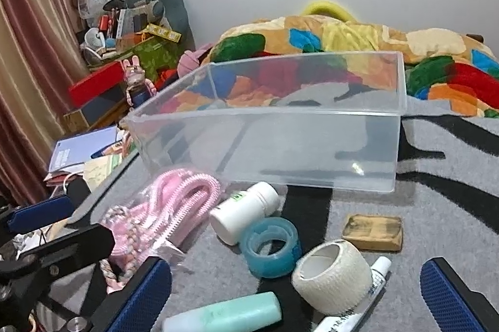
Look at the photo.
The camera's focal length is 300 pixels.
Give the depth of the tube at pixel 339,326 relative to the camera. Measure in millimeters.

139

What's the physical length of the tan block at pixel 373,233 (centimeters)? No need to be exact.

4

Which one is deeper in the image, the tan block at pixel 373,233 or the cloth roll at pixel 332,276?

tan block

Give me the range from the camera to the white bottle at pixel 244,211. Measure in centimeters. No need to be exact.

21

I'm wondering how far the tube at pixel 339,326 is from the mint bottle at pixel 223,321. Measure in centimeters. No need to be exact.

6

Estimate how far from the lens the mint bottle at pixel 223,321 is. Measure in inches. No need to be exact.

6

